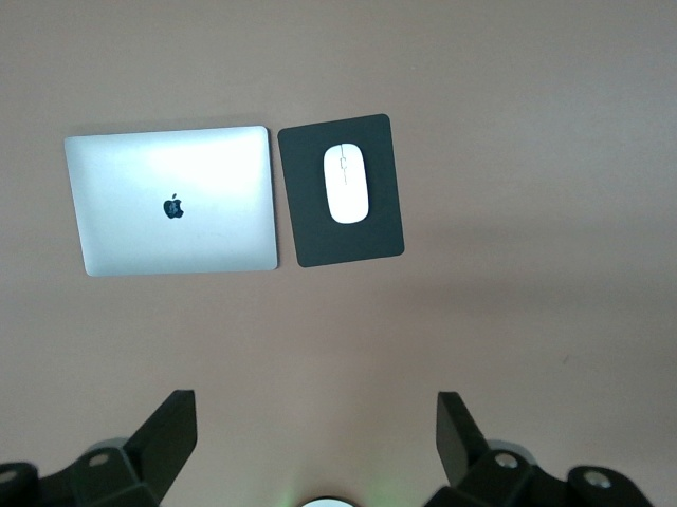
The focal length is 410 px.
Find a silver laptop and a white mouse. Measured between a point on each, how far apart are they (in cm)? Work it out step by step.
Silver laptop: at (177, 201), depth ≈ 61.0 cm
White mouse: at (344, 163), depth ≈ 58.8 cm
Offset in the image plane ≈ 25.5 cm
Depth offset = 61.0 - 58.8 = 2.2 cm
Distance = √(offset in the image plane² + depth offset²) = √(25.5² + 2.2²) = 25.6 cm
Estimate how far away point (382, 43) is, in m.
0.569
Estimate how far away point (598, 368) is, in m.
0.651
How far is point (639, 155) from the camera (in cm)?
58.8
